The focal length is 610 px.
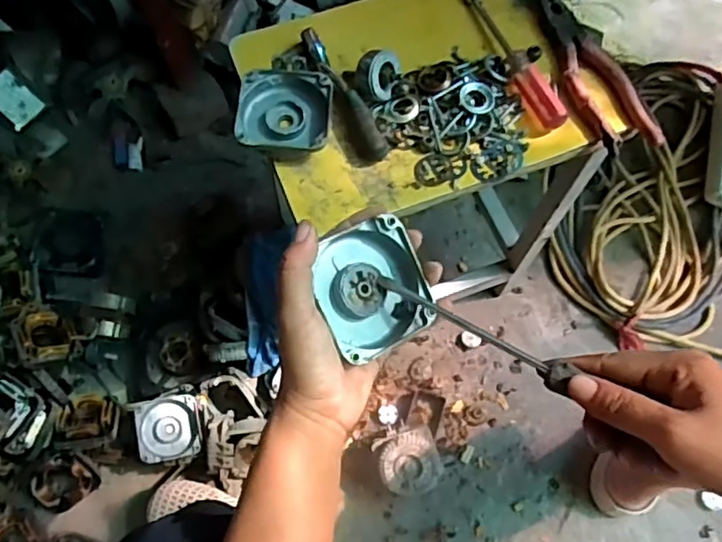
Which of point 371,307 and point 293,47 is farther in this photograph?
point 293,47

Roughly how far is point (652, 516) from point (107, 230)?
92.1cm

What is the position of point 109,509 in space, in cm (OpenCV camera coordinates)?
(-36.1, 34.2, 84.2)

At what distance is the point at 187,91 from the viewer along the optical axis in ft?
3.399

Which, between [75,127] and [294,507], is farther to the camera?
[75,127]

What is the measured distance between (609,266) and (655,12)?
23.38 inches

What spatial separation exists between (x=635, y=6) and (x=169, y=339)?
3.648 feet

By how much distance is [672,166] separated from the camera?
102.5cm

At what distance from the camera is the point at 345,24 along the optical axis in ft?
2.024

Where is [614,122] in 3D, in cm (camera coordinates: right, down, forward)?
(22.8, -13.3, 56.2)

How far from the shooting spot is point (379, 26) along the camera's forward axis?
0.619 meters

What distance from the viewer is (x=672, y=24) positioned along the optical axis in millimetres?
1260

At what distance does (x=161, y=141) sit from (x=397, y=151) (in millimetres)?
649

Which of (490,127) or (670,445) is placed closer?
(670,445)

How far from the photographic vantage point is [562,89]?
1.892 feet

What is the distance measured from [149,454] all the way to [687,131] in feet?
3.306

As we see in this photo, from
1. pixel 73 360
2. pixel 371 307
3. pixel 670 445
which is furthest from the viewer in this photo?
pixel 73 360

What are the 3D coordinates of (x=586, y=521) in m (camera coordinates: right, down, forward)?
(0.306, 0.342, 0.823)

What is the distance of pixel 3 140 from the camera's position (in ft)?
3.370

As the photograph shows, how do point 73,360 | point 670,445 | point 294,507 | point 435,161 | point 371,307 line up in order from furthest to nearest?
point 73,360, point 435,161, point 371,307, point 294,507, point 670,445

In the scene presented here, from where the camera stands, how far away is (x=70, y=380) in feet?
2.984

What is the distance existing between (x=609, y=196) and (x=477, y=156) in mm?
564

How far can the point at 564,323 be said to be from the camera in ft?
3.171
